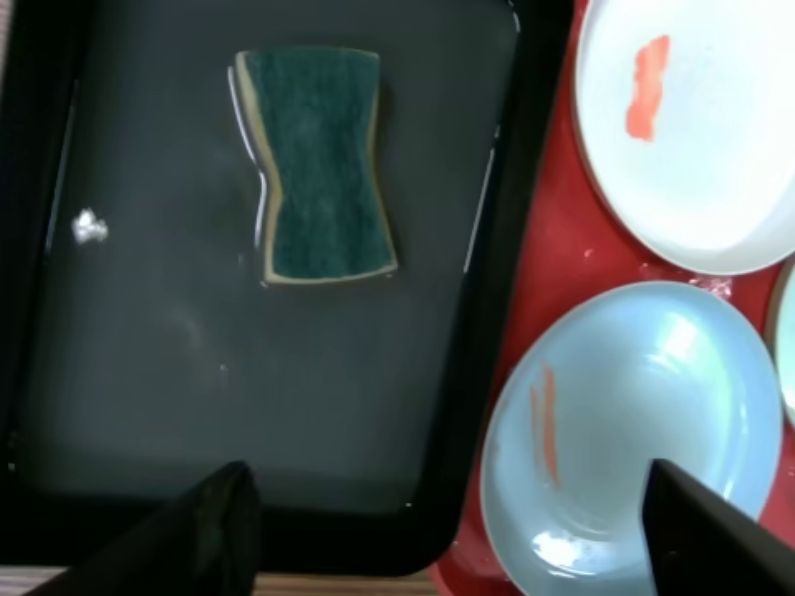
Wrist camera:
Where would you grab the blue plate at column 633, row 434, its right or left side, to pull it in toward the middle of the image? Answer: left
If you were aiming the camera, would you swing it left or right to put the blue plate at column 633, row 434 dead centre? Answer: right
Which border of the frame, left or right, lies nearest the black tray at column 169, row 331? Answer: left
